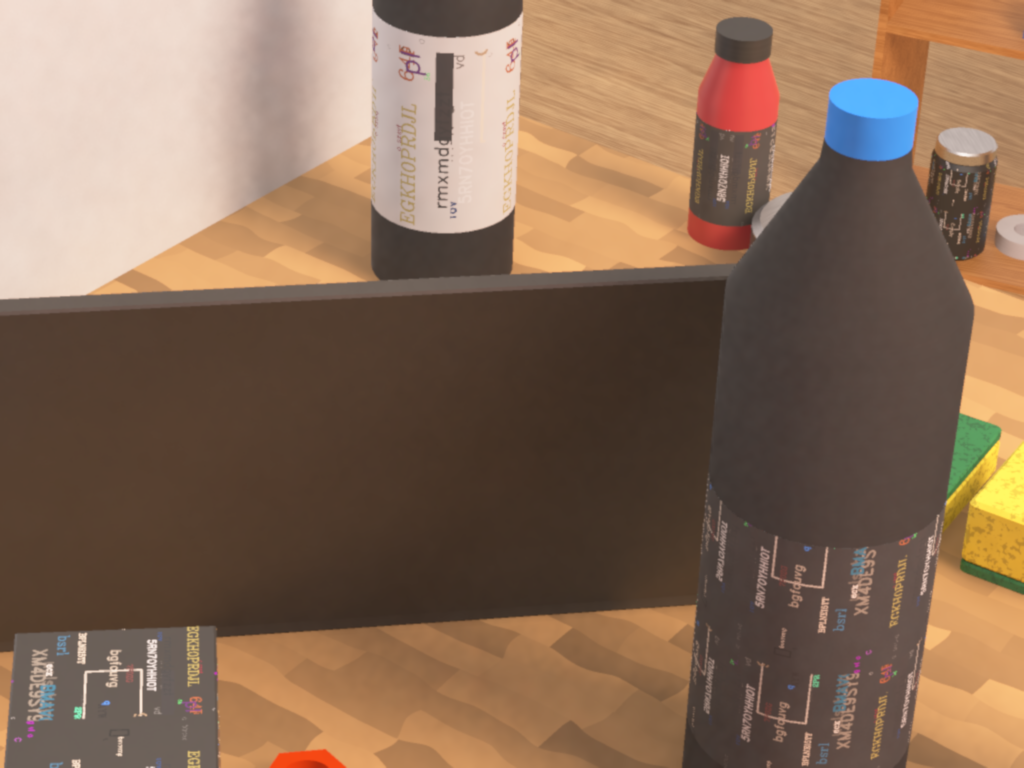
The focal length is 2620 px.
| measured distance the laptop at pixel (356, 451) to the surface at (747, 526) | 17.6 cm. |
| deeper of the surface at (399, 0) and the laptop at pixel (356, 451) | The surface at (399, 0). |
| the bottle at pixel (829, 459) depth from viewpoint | 91.1 cm. |
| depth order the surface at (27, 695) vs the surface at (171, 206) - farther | The surface at (171, 206). |
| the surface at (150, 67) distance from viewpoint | 133.7 cm. |
